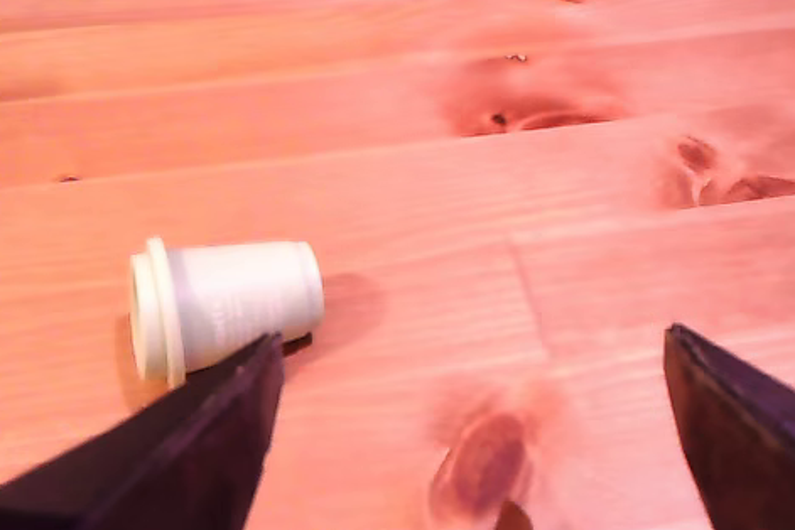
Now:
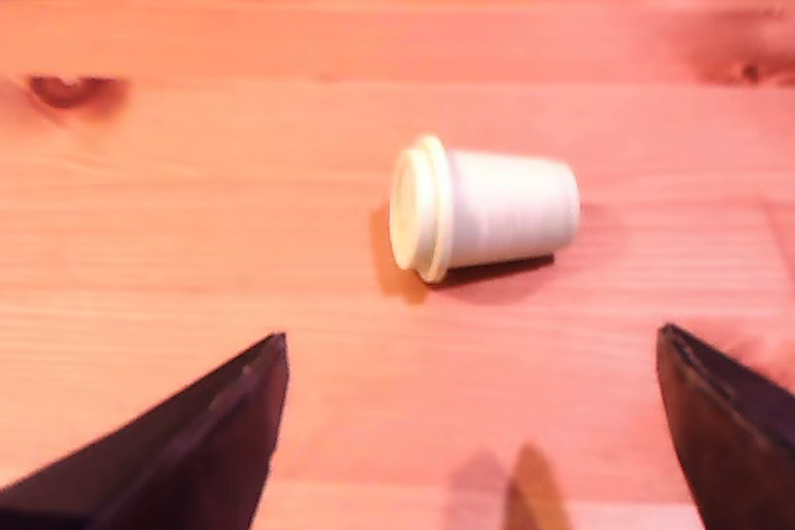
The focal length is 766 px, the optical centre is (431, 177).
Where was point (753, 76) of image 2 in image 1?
[501, 123]
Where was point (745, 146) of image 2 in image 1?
[494, 192]
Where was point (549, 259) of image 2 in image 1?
[306, 339]
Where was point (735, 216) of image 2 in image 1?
[485, 265]
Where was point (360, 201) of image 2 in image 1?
[105, 309]
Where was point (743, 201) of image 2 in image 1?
[493, 248]
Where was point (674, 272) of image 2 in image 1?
[428, 332]
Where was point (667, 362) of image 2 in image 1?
on the gripper
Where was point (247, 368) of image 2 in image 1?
on the gripper
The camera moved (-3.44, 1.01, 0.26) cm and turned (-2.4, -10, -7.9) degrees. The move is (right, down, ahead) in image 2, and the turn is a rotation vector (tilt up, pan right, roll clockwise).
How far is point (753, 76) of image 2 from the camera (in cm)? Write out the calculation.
Same point in image 1: (501, 123)
Lens distortion: small
With the camera's turn undone = (501, 123) rotated by (2.4, 10, 7.9) degrees = (649, 108)
Disparity in x = 649 - 753 = -104 px
Pixels from centre = 649 - 431 = 218 px
Depth = (focal length * move right - pixels from centre * move ahead) / disparity = (766 * (-3.44) - 218 * 0.26) / (-104) = (-2635.04 - 56.68) / (-104) = -2691.72 / (-104) = 25.9 cm
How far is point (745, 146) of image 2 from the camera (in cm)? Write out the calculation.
Same point in image 1: (494, 192)
Lens distortion: small
With the camera's turn undone = (494, 192) rotated by (2.4, 10, 7.9) degrees = (631, 178)
Disparity in x = 631 - 745 = -114 px
Pixels from centre = 631 - 431 = 200 px
Depth = (focal length * move right - pixels from centre * move ahead) / disparity = (766 * (-3.44) - 200 * 0.26) / (-114) = (-2635.04 - 52) / (-114) = -2687.04 / (-114) = 23.6 cm
